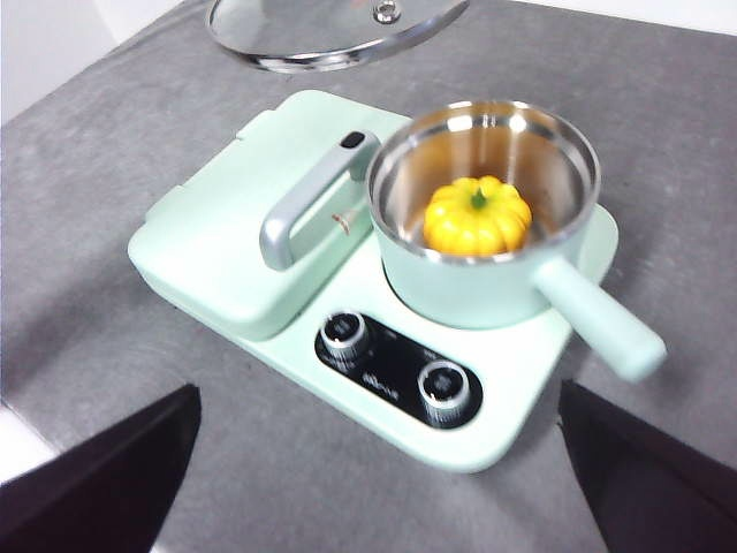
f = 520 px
which is nearer, the spot at (206, 515) or the spot at (69, 21)

the spot at (206, 515)

Of the two, the spot at (565, 28) and the pumpkin at pixel (477, 216), which is closest to the camera?

the pumpkin at pixel (477, 216)

Estimate the distance between the camera and the spot at (589, 451).

105 mm

How far does the spot at (694, 273) lie from the point of view of this shot?

440 mm

Compute the depth of the spot at (42, 385) in camera coordinates.

478 mm

Camera distance of the spot at (71, 113)?

738 mm

